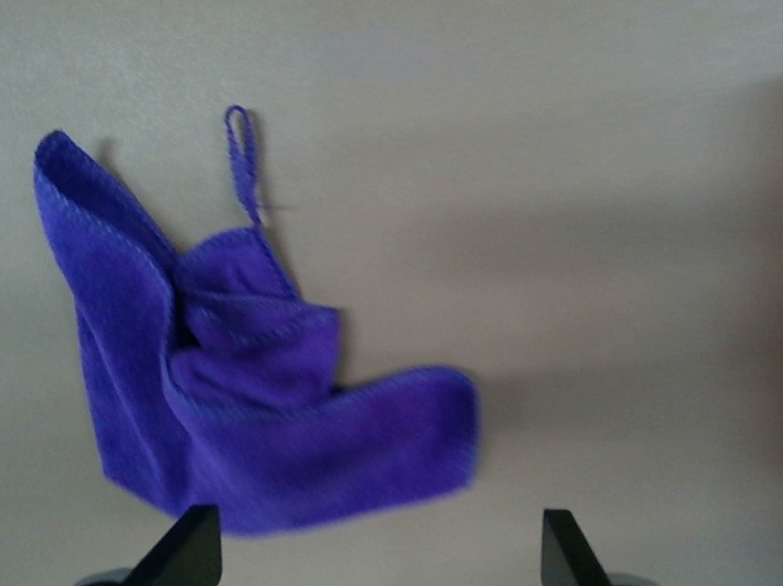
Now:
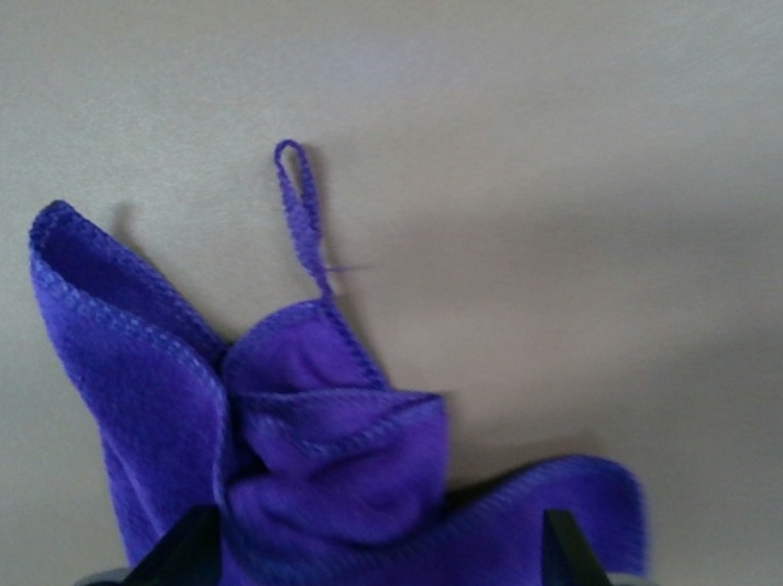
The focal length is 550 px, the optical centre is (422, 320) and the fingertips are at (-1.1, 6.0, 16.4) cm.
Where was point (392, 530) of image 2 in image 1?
[289, 399]
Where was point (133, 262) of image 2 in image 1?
[112, 184]
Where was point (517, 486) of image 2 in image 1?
[389, 383]
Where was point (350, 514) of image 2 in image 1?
[258, 384]
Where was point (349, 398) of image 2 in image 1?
[267, 304]
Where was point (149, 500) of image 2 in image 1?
[111, 362]
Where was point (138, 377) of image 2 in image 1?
[109, 270]
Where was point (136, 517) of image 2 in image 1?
[100, 378]
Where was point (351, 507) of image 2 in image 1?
[260, 380]
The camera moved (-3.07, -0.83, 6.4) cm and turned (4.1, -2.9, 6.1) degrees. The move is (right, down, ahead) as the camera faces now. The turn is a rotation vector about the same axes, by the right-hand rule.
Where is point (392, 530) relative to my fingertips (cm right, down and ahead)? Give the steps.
Same point in image 1: (289, 399)
Lens distortion: small
Corrected for the turn = (289, 399) rotated by (-4.1, 2.9, -6.1) degrees = (328, 451)
Shift in y = 451 - 530 = -79 px
Pixels from centre = 451 - 320 = 131 px
Depth = (focal length × move down - pixels from centre × move ahead) / shift = (550 × (-0.83) - 131 × 6.4) / (-79) = (-456.5 - 838.4) / (-79) = -1294.9 / (-79) = 16.4 cm
Right of the camera = (x - centre x) × depth / focal length = (392 - 422) × 16.4 / 550 = -0.9 cm
Down from the camera = (y - centre y) × depth / focal length = (530 - 320) × 16.4 / 550 = 6.3 cm
From the fingertips = (right, down, depth) - fingertips = (-0.9, 6.3, 16.4) - (-1.1, 6.0, 16.4) = (0.2, 0.3, 0.0) cm
Between the fingers? yes
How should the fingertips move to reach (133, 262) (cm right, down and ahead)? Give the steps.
Same point in image 1: (112, 184)
Lens distortion: small
Corrected for the turn = (112, 184) rotated by (-4.1, 2.9, -6.1) degrees = (141, 259)
Shift in x = 141 - 133 = 8 px, too small to triangulate
Depth by eye ≈ 17.2 cm
Right of the camera = (x - centre x) × depth / focal length = (133 - 422) × 17.2 / 550 = -9.0 cm
Down from the camera = (y - centre y) × depth / focal length = (262 - 320) × 17.2 / 550 = -1.8 cm
From the fingertips = (right, down, depth) - fingertips = (-9.0, -1.8, 17.2) - (-1.1, 6.0, 16.4) = (-7.9, -7.8, 0.8) cm
Between the fingers? no
